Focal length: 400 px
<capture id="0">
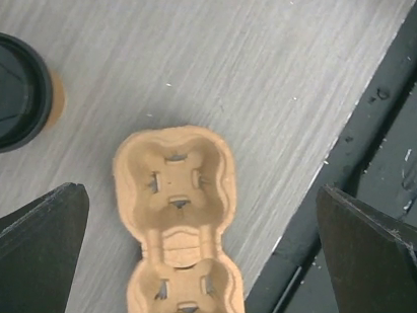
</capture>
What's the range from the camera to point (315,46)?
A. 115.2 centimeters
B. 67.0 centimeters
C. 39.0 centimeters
C
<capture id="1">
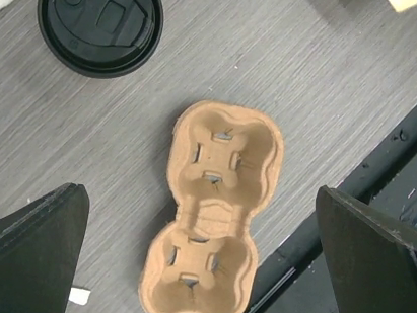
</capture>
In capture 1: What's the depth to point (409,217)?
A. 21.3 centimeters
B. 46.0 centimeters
B
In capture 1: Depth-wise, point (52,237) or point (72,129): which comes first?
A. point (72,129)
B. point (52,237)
B
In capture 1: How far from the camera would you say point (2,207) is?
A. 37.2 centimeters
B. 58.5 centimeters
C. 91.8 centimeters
A
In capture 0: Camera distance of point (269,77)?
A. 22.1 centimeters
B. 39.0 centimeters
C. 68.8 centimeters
B
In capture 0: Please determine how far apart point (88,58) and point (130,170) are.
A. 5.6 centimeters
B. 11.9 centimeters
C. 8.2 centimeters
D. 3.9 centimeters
B
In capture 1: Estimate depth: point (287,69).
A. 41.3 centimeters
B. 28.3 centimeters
A
